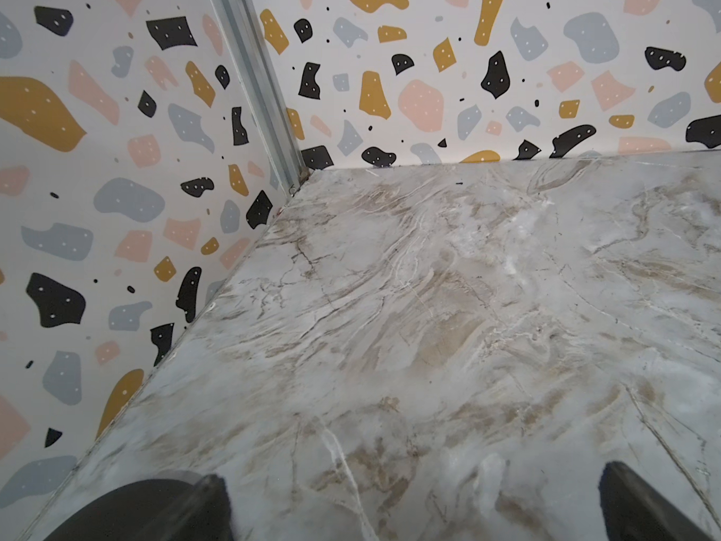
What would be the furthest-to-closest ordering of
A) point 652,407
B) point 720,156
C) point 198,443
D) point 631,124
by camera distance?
1. point 631,124
2. point 720,156
3. point 198,443
4. point 652,407

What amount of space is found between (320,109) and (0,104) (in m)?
0.312

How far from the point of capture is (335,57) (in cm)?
45.8

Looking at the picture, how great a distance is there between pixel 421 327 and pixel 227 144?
335 mm

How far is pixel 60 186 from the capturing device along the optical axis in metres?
0.306

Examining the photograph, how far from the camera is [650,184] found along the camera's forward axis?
32.5 cm

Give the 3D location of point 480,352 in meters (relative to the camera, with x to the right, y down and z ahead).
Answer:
(0.082, 0.053, 0.232)

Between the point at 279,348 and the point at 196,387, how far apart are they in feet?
0.202

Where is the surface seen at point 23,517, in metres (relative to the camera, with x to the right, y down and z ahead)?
(-0.238, 0.166, 0.277)

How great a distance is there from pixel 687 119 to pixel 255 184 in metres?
0.526

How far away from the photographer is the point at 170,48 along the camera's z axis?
38.9 cm

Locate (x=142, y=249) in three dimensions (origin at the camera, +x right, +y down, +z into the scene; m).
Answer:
(-0.202, -0.017, 0.364)

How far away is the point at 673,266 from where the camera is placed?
0.804 ft

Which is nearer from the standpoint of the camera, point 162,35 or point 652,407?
point 652,407

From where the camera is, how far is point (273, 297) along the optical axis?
32.9cm

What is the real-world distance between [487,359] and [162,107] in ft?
1.230

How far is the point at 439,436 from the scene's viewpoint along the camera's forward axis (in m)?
0.198

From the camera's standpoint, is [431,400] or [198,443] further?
[198,443]

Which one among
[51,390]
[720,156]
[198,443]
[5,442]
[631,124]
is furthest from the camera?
[631,124]

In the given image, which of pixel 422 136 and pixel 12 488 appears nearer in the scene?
pixel 12 488

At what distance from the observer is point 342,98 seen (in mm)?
486

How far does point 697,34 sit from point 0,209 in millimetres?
607

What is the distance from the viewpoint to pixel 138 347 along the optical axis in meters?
0.359
